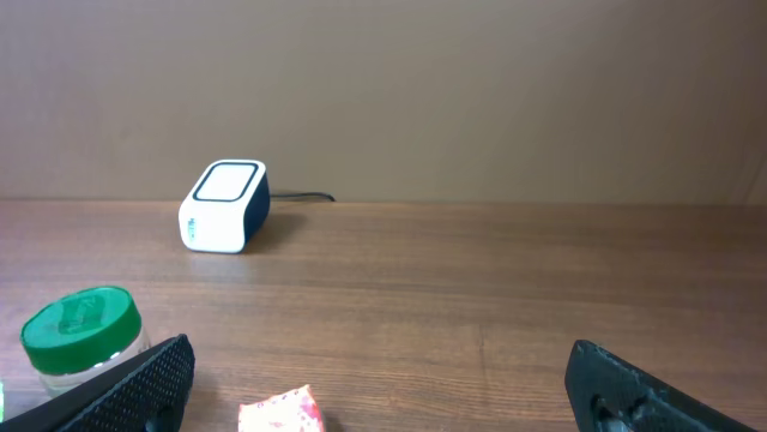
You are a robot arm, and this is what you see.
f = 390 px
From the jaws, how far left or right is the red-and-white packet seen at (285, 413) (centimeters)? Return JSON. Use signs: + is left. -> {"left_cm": 6.3}
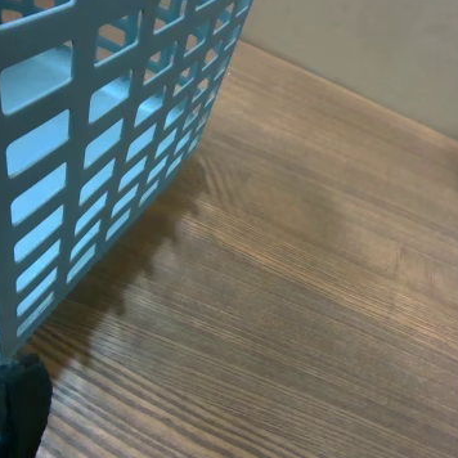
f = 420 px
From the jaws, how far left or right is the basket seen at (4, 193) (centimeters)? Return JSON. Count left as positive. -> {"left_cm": 7.6}
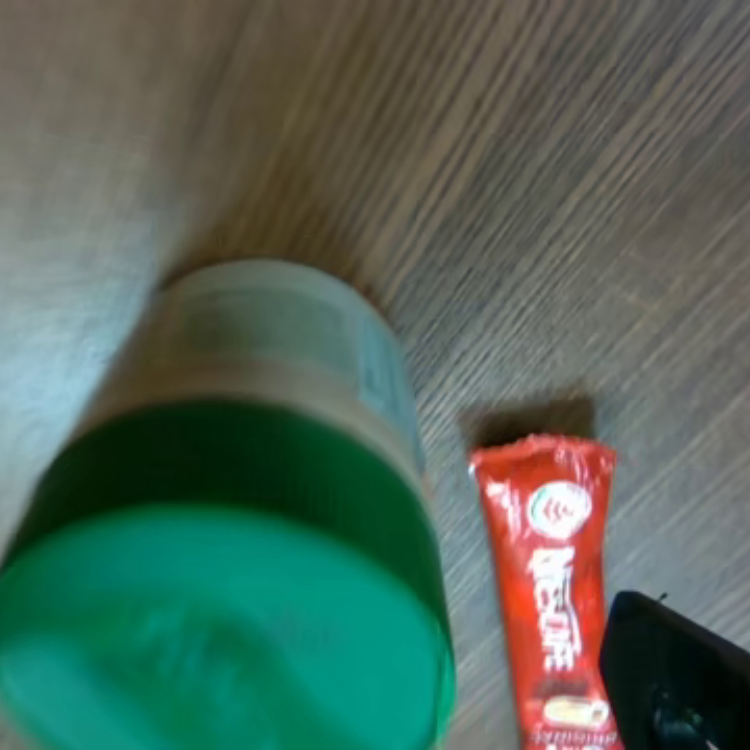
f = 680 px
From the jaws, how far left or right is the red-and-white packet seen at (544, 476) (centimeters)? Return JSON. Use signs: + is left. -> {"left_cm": -6.4}
